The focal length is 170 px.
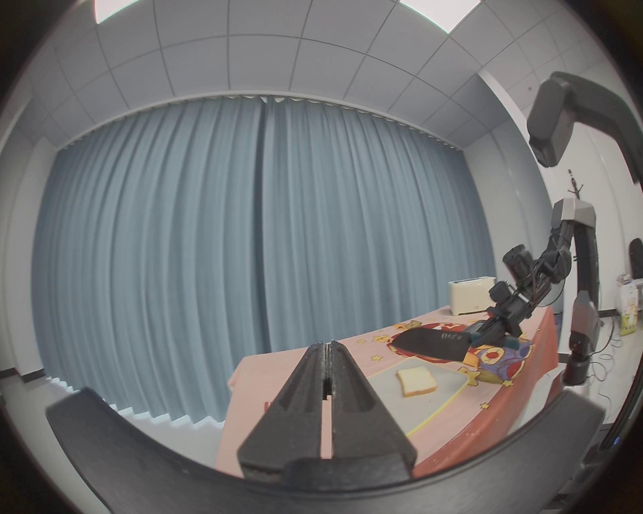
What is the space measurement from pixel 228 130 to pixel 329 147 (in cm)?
89.7

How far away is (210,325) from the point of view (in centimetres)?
94.6

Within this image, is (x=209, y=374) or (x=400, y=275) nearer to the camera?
(x=209, y=374)

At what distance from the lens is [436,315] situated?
78.1cm

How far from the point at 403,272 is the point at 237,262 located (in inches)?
52.21

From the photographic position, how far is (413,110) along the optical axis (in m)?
1.621

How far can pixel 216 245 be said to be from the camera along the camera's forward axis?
101.6cm

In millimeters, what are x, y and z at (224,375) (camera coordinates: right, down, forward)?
(-648, 787, 913)

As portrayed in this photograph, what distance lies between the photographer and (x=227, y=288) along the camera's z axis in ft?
3.285

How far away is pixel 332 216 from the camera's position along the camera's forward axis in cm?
131.6

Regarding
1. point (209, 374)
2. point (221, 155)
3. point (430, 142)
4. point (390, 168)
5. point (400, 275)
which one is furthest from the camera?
point (430, 142)

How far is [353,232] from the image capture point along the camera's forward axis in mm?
1344

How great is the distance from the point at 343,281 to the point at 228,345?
0.891m

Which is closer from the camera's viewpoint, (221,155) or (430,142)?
(221,155)

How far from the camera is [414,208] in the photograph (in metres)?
1.598

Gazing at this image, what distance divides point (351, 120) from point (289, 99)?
0.689 meters

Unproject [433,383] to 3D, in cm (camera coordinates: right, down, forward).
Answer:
(23.5, 27.1, 28.1)

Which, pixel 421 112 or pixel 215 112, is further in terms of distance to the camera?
pixel 421 112

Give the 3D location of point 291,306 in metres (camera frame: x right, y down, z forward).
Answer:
(-0.208, 0.328, 1.109)

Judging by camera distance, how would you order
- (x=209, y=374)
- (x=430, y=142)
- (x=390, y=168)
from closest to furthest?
(x=209, y=374) < (x=390, y=168) < (x=430, y=142)

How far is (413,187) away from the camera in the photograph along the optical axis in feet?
5.401

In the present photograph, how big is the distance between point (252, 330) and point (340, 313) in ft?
1.987

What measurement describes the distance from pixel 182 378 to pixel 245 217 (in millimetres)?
1210
